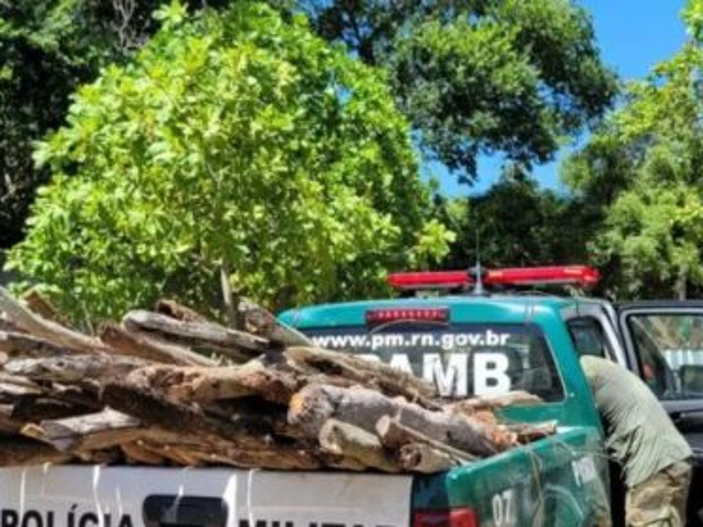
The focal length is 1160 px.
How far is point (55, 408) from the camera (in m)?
3.547
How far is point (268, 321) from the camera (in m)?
3.557
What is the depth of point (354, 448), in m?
3.139
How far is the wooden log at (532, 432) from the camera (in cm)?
443.8
